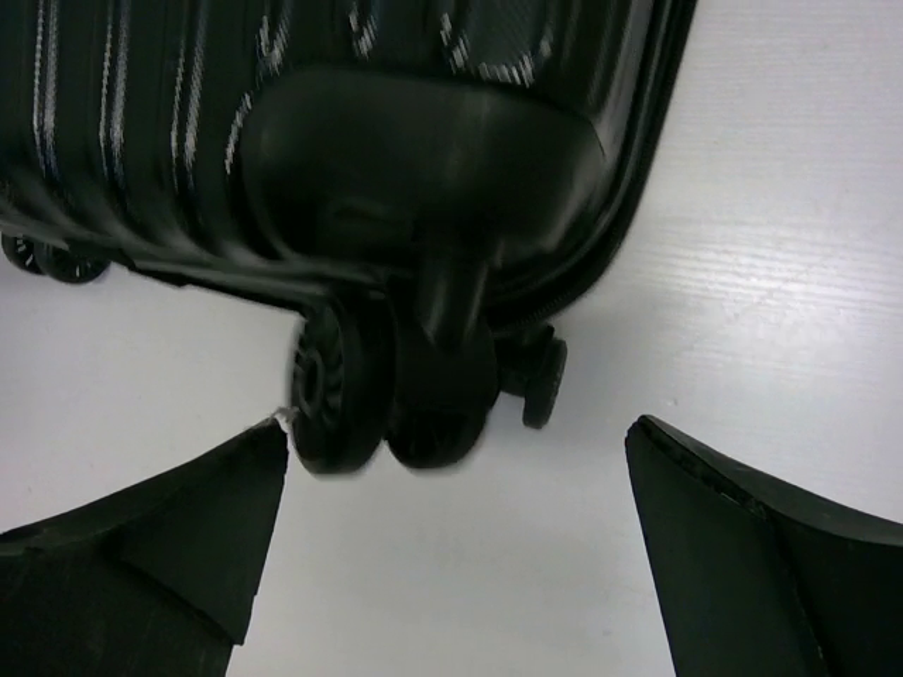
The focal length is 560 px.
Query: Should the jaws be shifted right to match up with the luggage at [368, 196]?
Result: No.
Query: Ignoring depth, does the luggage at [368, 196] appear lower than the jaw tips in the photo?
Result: No.
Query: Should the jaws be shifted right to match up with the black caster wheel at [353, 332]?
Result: No.
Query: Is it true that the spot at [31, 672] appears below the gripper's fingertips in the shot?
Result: Yes.
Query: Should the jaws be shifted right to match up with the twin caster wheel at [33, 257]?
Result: No.
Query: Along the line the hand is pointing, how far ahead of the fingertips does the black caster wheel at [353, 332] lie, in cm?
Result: 2.2
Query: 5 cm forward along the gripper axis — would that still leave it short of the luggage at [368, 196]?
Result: No.
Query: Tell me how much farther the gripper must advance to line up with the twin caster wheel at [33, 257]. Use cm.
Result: 23.0
